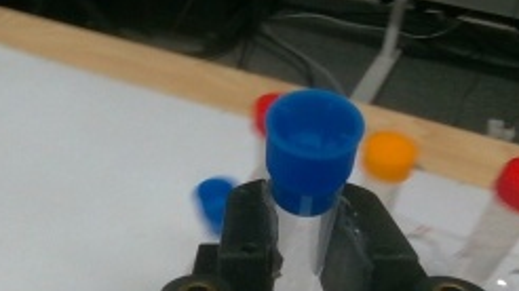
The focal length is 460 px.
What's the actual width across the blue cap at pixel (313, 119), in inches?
0.5

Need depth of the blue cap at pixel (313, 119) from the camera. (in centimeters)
6.4

